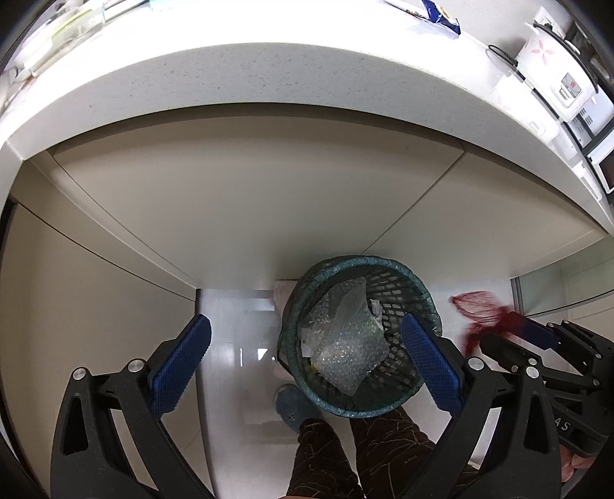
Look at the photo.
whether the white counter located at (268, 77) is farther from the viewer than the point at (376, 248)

No

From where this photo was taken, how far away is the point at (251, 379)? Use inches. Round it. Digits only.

30

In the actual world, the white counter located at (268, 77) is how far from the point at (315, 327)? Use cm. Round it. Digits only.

45

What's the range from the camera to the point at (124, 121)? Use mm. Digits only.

109

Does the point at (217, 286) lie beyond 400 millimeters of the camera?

Yes

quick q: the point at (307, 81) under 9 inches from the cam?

Yes

